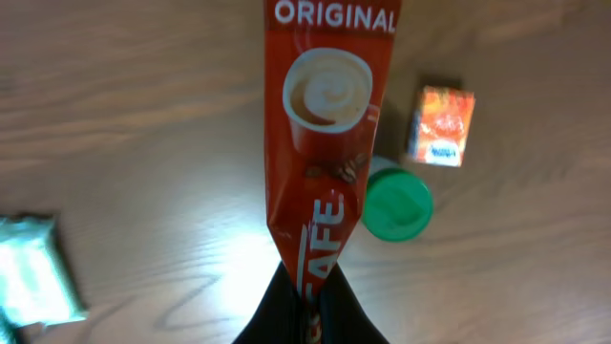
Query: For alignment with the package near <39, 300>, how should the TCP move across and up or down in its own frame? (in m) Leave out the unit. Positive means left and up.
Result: (0.29, -0.20)
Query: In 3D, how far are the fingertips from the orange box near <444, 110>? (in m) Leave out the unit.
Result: 0.28
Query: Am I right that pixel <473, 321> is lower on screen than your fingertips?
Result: yes
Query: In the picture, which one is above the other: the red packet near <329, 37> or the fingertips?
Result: the red packet near <329, 37>
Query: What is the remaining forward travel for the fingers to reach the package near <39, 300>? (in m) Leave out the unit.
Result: 0.17
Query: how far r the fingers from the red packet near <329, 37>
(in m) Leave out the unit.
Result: 0.07
